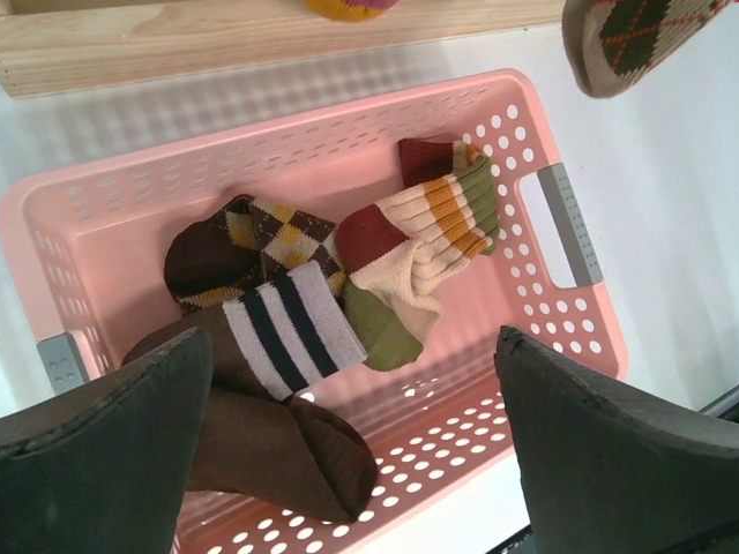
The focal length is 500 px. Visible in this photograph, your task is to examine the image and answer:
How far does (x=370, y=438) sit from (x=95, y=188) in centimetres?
22.2

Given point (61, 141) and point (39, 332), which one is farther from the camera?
point (61, 141)

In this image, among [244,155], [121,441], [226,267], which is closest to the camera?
[121,441]

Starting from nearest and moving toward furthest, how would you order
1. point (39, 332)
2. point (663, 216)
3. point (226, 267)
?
point (39, 332), point (226, 267), point (663, 216)

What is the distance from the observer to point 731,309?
0.502 metres

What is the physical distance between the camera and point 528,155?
325mm

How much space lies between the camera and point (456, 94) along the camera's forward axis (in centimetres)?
30.4

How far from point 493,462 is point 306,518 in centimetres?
10.7

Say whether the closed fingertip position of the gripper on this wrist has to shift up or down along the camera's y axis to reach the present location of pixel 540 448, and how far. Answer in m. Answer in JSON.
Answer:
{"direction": "down", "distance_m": 0.021}

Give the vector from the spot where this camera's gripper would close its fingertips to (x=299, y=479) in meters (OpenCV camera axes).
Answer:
(-0.031, 0.087, 0.107)

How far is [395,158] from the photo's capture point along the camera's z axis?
364mm

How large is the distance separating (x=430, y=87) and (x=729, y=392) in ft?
1.429

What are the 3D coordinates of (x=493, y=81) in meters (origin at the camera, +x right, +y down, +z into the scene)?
(0.076, -0.120, 0.305)

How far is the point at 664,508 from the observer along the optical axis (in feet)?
0.225

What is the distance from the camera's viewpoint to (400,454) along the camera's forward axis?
1.014 feet

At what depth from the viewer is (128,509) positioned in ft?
0.307

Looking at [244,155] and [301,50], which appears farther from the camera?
[301,50]

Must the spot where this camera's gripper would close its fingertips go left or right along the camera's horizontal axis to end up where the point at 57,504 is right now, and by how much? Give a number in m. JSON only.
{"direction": "left", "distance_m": 0.041}

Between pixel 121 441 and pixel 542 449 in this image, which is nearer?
pixel 121 441

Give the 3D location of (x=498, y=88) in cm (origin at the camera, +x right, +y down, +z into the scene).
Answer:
(8.2, -12.1, 31.8)

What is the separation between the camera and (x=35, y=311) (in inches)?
7.80

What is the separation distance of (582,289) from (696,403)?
0.249 m

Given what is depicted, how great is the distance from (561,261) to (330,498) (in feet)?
0.687

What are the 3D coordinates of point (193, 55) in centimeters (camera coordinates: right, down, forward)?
(-10.5, -13.2, 29.2)

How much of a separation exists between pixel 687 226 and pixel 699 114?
0.123 m

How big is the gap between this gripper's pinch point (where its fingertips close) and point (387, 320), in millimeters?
168

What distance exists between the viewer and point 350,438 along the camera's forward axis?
0.962ft
